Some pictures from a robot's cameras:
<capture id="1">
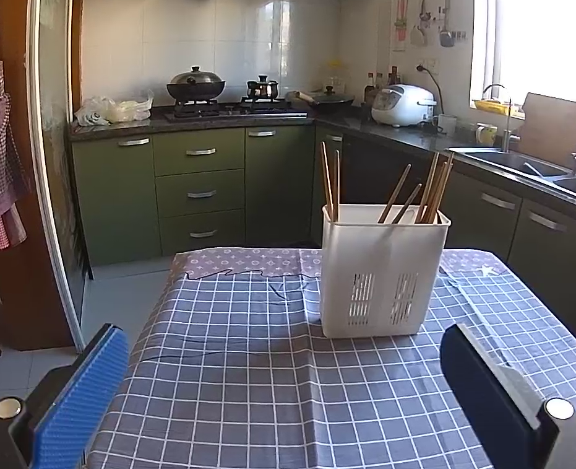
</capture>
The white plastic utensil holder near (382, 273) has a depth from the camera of 43 centimetres.
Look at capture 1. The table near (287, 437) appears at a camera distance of 32 centimetres.
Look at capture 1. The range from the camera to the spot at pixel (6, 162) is 99 centimetres.
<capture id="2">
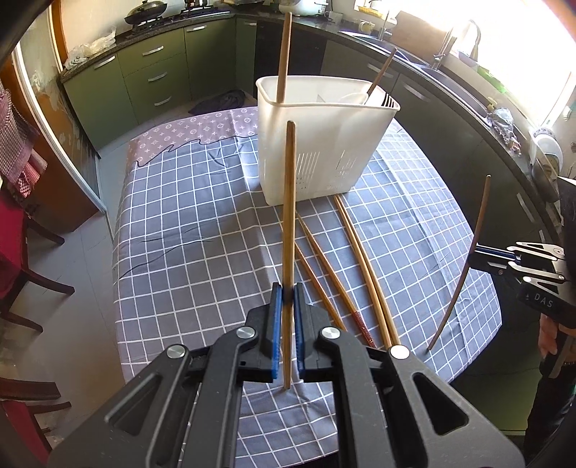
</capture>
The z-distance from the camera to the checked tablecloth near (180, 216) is 28 centimetres.
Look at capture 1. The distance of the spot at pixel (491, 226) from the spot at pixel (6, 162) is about 157 centimetres.
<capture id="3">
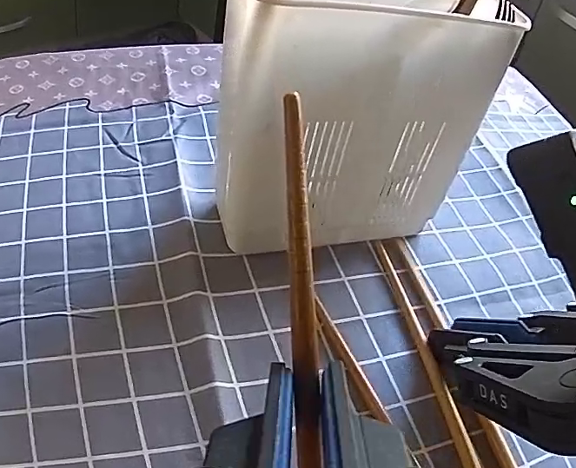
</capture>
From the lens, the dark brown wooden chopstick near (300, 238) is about 13 centimetres away.
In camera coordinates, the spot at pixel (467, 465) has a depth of 24 centimetres.
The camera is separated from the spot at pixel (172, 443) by 23 centimetres.
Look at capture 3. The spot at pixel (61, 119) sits 37 centimetres from the camera.
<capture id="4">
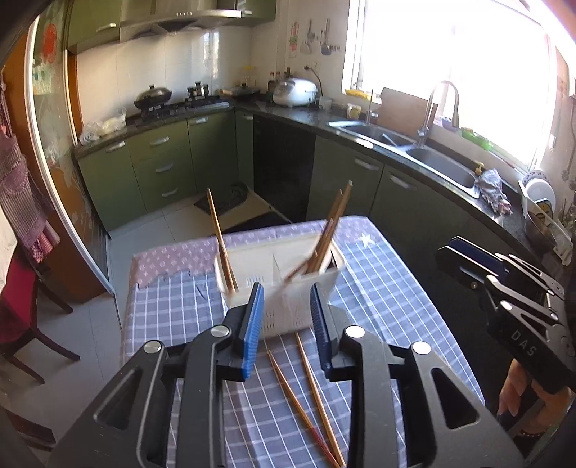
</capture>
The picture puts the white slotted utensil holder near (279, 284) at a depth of 22 centimetres.
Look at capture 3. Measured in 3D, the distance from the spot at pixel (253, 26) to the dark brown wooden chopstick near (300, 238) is 11 centimetres.
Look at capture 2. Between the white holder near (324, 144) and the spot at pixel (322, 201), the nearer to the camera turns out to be the white holder near (324, 144).
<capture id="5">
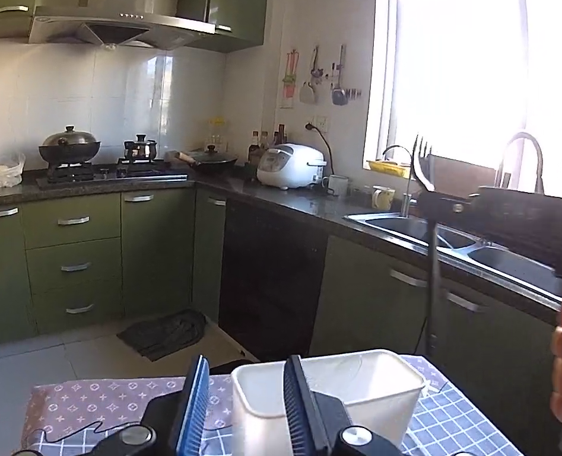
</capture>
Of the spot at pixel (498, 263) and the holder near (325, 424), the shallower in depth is the holder near (325, 424).
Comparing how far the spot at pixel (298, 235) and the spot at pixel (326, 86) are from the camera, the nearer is the spot at pixel (298, 235).
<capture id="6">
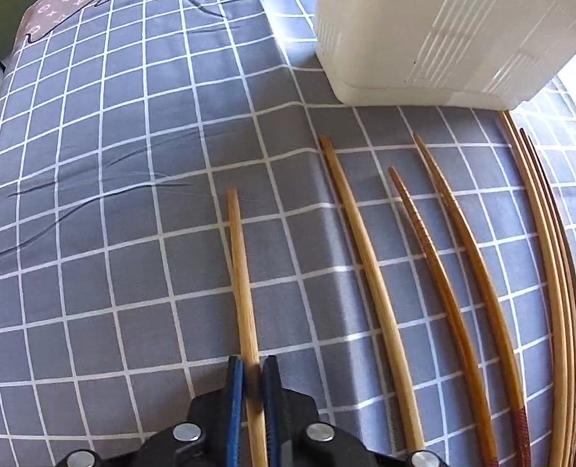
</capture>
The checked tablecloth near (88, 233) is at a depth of 13 centimetres.
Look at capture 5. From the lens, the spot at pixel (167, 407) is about 9 centimetres away.
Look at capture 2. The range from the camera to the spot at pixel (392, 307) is 25 centimetres.
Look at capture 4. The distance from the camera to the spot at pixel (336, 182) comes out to 107 centimetres.
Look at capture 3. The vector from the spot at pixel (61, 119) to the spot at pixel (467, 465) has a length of 36 centimetres.
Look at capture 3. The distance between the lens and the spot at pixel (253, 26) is 20 centimetres.
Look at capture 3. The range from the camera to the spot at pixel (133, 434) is 23 centimetres.
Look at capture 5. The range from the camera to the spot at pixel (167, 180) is 171 centimetres.
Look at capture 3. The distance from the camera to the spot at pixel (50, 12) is 156 centimetres.
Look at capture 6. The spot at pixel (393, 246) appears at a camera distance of 14 centimetres.
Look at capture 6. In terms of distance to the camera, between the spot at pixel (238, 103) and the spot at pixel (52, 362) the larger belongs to the spot at pixel (238, 103).
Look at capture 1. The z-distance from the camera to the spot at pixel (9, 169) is 100 centimetres.
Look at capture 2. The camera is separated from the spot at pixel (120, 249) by 24 centimetres.
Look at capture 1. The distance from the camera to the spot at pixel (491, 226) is 106 centimetres.
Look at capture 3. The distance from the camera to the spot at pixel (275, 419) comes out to 10 centimetres.
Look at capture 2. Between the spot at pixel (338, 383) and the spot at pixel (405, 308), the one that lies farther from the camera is the spot at pixel (405, 308).
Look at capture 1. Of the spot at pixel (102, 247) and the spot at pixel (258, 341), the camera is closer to the spot at pixel (258, 341).
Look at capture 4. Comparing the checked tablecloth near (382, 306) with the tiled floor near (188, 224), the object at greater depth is the tiled floor.
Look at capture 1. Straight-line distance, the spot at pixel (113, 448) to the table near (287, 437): 17 centimetres.
